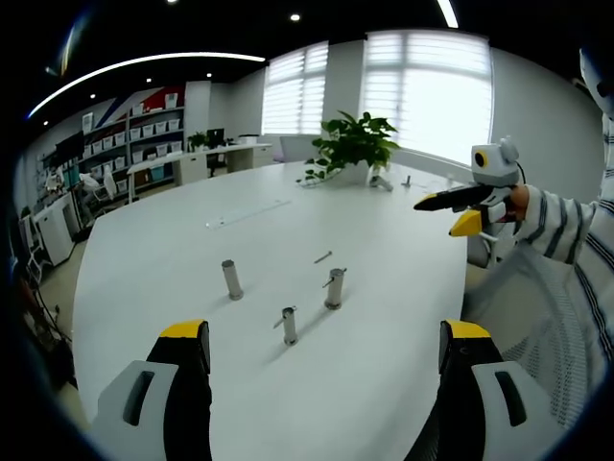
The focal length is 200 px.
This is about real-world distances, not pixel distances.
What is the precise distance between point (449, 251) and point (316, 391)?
0.471 metres

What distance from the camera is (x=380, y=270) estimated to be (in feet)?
1.270

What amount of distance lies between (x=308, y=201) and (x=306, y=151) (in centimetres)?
100.2

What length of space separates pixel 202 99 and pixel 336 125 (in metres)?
5.198

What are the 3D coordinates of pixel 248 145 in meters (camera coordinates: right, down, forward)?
(-1.174, -1.458, 2.932)

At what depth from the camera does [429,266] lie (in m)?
0.405

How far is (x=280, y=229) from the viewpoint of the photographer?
0.507 m

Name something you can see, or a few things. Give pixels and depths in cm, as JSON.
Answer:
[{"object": "pins", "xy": [289, 326], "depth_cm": 21.7}]

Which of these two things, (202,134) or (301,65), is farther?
(301,65)

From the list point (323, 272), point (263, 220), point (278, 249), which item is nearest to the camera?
point (323, 272)

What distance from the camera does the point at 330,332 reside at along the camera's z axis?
0.844ft

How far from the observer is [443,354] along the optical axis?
77 millimetres

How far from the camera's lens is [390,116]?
86.52 inches

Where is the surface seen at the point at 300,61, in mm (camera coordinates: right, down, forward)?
(-382, -3200, 2740)

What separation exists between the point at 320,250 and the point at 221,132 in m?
3.783

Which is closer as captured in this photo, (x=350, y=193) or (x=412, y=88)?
(x=350, y=193)

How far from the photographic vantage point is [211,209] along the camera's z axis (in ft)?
1.941

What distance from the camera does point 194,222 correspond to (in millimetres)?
507
